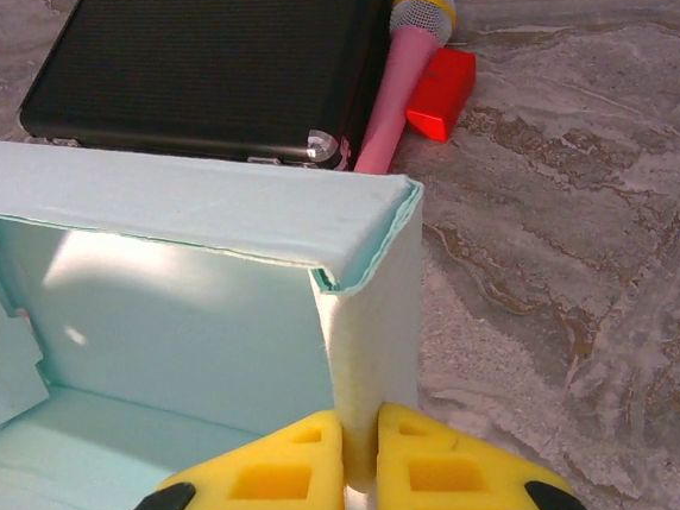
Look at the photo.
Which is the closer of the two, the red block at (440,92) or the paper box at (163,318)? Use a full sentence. In the depth comparison of the red block at (440,92) and the paper box at (163,318), the closer one is the paper box.
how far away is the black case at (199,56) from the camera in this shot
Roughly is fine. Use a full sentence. The z-distance from the camera to the black case at (199,56) is 36 cm.
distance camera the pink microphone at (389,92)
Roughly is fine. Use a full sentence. The pink microphone at (389,92) appears at a camera distance of 34 cm.
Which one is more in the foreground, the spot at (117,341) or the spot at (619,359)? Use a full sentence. Between the spot at (117,341) and the spot at (619,359), the one that comes first in depth is the spot at (117,341).
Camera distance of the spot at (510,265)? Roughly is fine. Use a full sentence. The camera is separated from the spot at (510,265) by 30 cm.
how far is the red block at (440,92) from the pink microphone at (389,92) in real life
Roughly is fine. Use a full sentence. distance from the pink microphone at (389,92) to the red block at (440,92) is roughly 4 cm
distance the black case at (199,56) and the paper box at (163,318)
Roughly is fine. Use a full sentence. Going straight from the black case at (199,56) to the paper box at (163,318) covers 28 cm.
